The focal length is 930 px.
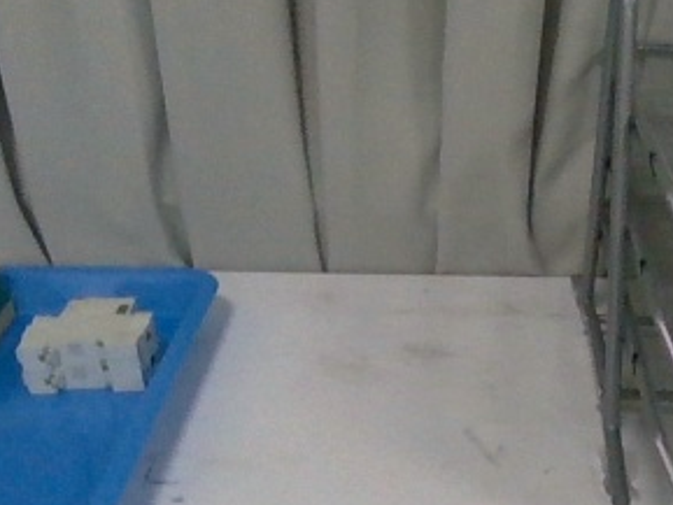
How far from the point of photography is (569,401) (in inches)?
22.70

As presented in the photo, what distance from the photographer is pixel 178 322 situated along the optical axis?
68.4cm

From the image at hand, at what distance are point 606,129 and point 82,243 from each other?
416 millimetres

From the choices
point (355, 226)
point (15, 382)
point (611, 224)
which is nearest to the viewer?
point (611, 224)

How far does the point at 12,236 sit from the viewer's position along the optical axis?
0.770 metres

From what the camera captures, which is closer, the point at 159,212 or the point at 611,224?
the point at 611,224

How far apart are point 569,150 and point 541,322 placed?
127 millimetres

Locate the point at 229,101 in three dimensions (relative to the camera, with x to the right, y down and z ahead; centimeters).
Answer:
(-7.3, -10.5, 68.4)

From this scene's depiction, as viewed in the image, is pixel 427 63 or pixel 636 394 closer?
pixel 636 394

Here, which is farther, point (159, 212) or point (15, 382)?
point (159, 212)

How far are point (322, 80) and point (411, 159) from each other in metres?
0.085

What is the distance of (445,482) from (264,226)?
289 mm

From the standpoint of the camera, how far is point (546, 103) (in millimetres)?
659

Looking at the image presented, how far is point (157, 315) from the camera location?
69.6cm

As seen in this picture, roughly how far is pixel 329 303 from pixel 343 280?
3.8 cm

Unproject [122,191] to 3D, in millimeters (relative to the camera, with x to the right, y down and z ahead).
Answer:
(-159, -44, 739)

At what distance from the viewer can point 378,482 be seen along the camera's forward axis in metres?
0.515

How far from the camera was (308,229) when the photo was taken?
728 millimetres

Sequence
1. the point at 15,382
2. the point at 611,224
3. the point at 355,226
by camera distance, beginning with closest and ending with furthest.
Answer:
the point at 611,224
the point at 15,382
the point at 355,226

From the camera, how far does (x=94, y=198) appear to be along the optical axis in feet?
2.442

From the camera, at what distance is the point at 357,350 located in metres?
0.648

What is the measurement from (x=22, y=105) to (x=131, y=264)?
0.460 feet

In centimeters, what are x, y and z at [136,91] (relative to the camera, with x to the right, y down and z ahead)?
(-13.9, -11.1, 69.5)
